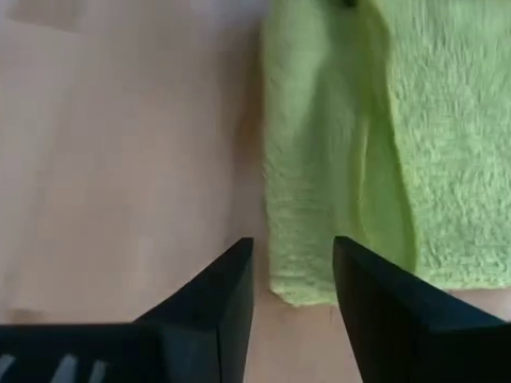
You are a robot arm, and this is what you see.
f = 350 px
The distance from the gripper fingertips to the green towel seen at (432, 94) is what?
112 mm.
